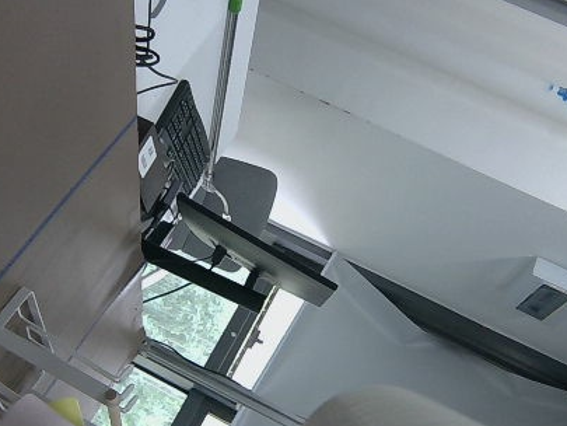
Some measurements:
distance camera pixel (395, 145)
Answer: Around 2.47 m.
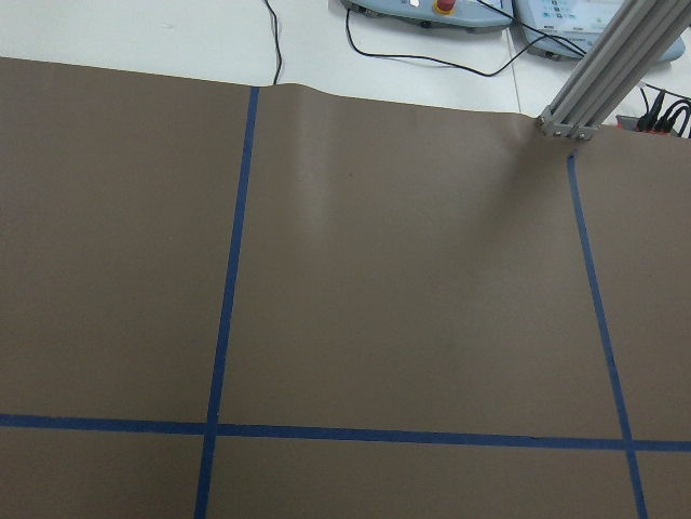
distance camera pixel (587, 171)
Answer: Around 0.63 m.
